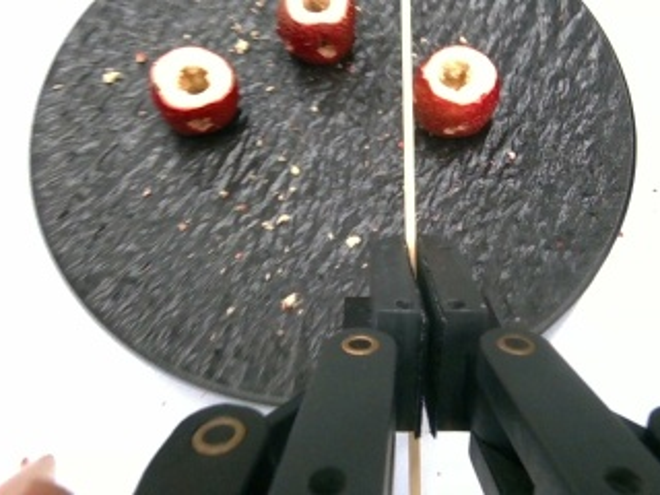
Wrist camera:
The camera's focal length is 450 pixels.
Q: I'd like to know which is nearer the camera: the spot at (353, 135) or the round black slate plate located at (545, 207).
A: the round black slate plate located at (545, 207)
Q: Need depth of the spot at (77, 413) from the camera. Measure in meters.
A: 0.149m
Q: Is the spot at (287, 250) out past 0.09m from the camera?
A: yes
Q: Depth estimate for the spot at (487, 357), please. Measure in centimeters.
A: 6.6cm
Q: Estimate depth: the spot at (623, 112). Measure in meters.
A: 0.147m
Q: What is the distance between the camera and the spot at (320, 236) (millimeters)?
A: 153mm
